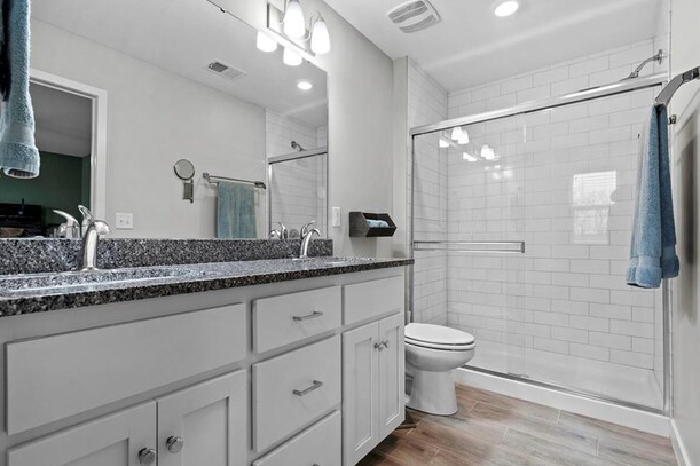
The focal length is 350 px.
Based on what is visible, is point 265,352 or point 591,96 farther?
point 591,96

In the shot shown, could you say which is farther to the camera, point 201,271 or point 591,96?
point 591,96

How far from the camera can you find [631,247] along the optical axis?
4.79 feet

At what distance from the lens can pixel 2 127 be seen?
0.72 meters

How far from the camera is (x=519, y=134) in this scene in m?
2.70

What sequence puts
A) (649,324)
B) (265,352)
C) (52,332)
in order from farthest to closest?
(649,324) > (265,352) > (52,332)

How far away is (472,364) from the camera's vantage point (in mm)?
2557

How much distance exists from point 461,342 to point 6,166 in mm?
1995

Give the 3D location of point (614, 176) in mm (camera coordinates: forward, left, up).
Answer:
(2485, -1829, 389)

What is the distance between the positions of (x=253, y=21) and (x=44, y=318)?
1614mm

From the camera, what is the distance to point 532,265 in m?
2.80

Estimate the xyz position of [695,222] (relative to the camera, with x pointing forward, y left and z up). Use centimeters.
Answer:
(132, -127, 4)

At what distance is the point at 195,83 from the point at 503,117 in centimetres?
194

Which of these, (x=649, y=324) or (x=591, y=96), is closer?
(x=591, y=96)

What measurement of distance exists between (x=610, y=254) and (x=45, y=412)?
120 inches

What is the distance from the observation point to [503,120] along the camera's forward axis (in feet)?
8.85

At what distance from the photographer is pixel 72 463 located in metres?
0.66

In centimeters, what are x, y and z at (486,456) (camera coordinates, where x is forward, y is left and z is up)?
(166, -63, -103)

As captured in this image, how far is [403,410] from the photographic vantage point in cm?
176

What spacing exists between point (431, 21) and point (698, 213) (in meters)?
1.76

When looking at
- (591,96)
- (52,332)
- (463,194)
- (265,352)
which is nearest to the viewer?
(52,332)

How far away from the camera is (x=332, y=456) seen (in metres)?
1.31

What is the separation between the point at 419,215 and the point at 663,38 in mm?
1789
